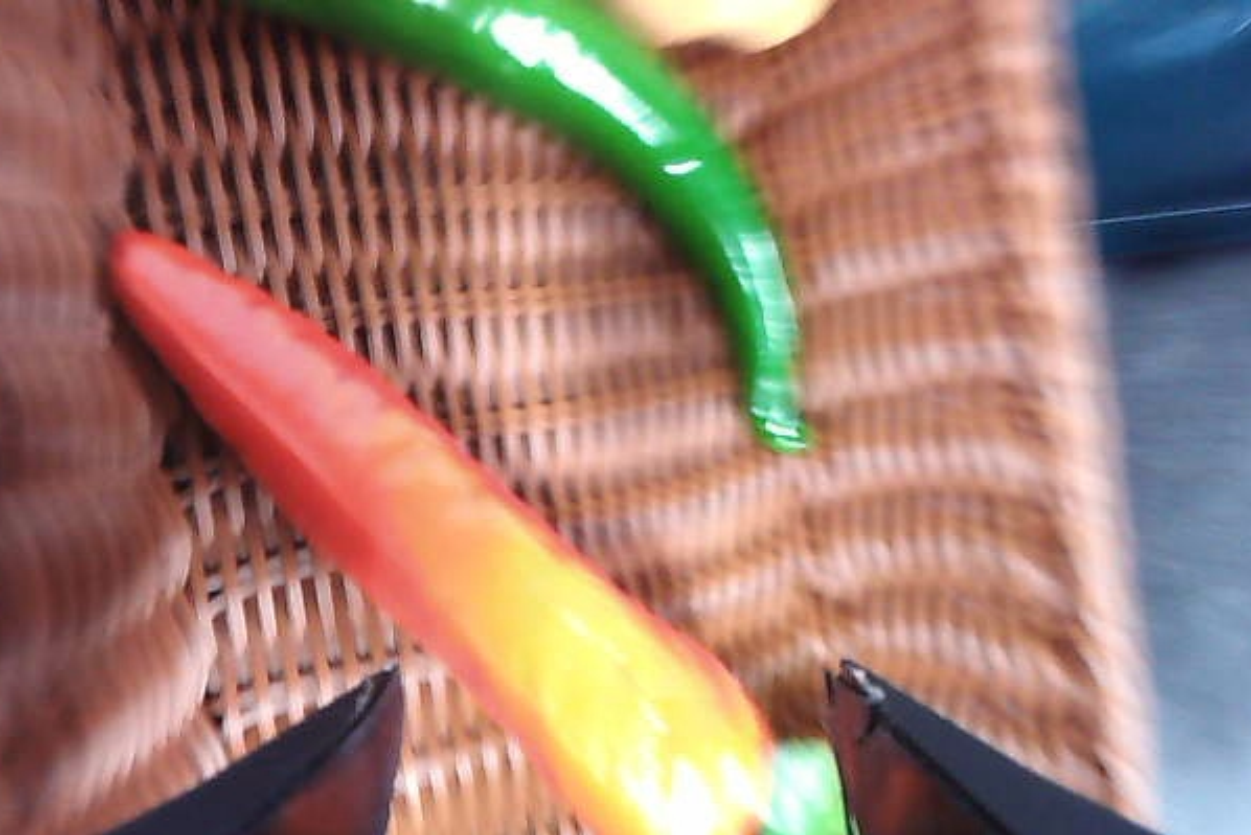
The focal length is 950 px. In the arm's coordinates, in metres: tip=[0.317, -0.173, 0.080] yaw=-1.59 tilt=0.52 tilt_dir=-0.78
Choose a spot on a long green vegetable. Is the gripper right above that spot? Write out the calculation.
Long green vegetable: pixel (555, 61)
Where the gripper would land: (575, 673)
Offset right in the picture ≈ 0.002 m
Offset up in the picture ≈ 0.104 m
Picture right, in the arm's axes = (cos(yaw), sin(yaw)) = (cos(-1.59), sin(-1.59)) = (-0.019, -1.000)
Picture up, in the arm's axes = (-sin(yaw), cos(yaw)) = (1.000, -0.019)
Move = offset right × picture right + offset up × picture up = 0.002 × (-0.019, -1.000) + 0.104 × (1.000, -0.019) = (0.104, -0.004) m
Goal = tip + move = (0.317, -0.173) + (0.104, -0.004) = (0.421, -0.177) m
Distance to move = √(0.104² + (-0.004)²) = 0.104 m
Lined up (within 0.02 m)? 0.104 ≥ 0.02, so no
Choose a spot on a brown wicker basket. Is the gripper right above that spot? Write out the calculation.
Brown wicker basket: pixel (141, 622)
Where the gripper would land: (575, 673)
Offset right in the picture ≈ -0.064 m
Offset up in the picture ≈ 0.008 m
Picture right, in the arm's axes = (cos(yaw), sin(yaw)) = (cos(-1.59), sin(-1.59)) = (-0.019, -1.000)
Picture up, in the arm's axes = (-sin(yaw), cos(yaw)) = (1.000, -0.019)
Move = offset right × picture right + offset up × picture up = -0.064 × (-0.019, -1.000) + 0.008 × (1.000, -0.019) = (0.009, 0.064) m
Goal = tip + move = (0.317, -0.173) + (0.009, 0.064) = (0.326, -0.109) m
Distance to move = √(0.009² + 0.064²) = 0.065 m
Lined up (within 0.02 m)? 0.065 ≥ 0.02, so no
